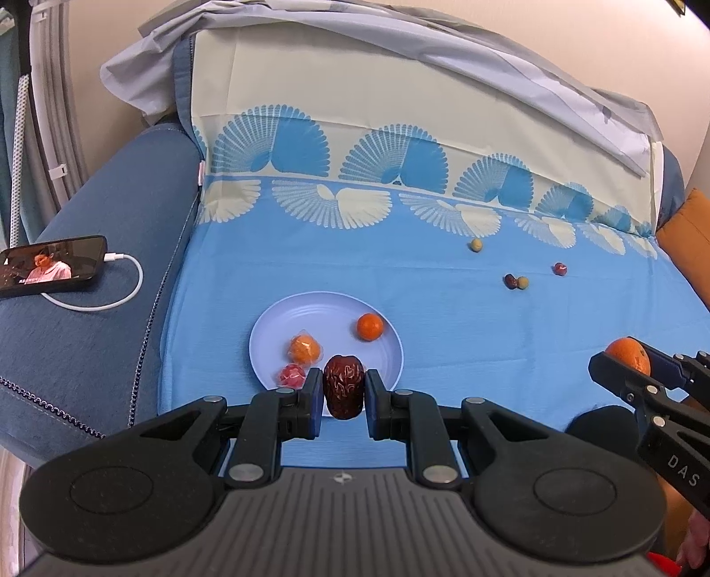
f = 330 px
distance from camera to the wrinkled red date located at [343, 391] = 5 inches
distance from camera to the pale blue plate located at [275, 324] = 18 inches
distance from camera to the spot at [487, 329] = 21 inches
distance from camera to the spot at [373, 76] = 24 inches
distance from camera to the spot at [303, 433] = 4 inches
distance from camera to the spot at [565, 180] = 33 inches
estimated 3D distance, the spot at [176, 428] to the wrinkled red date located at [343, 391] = 3 inches
